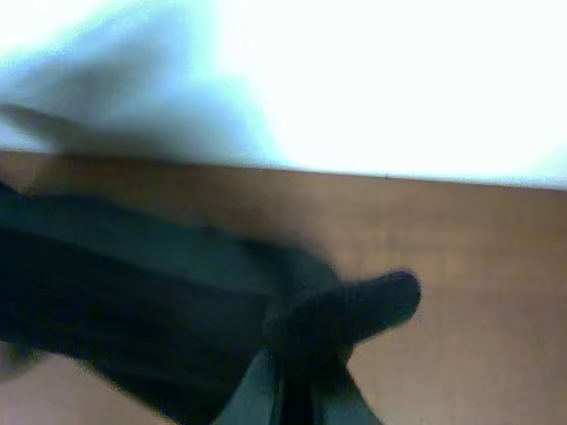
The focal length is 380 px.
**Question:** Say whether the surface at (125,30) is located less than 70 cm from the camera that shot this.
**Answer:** Yes

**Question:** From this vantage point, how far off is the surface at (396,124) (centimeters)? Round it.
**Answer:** 44 cm

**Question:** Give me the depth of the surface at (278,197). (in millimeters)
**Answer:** 528 mm

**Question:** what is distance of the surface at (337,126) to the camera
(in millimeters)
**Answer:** 456 mm

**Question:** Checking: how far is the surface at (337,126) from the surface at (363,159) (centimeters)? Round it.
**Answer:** 8 cm

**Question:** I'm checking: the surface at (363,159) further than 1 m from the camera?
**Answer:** No

